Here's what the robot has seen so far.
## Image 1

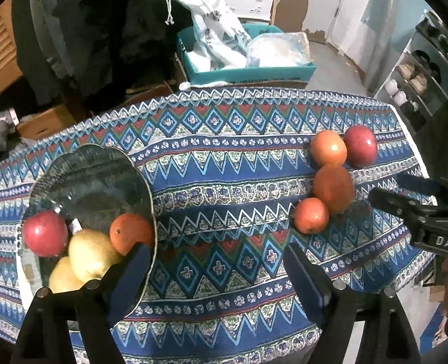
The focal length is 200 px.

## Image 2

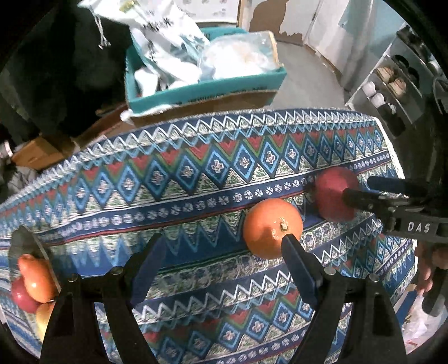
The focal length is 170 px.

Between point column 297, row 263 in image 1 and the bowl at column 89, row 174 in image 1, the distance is 0.272 m.
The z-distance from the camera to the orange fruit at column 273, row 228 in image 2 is 0.148 m.
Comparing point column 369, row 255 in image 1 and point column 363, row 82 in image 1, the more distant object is point column 363, row 82 in image 1.
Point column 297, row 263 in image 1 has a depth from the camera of 0.090 m.
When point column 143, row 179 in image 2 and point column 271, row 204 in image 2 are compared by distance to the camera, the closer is point column 271, row 204 in image 2.
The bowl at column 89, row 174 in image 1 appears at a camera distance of 0.229 m.
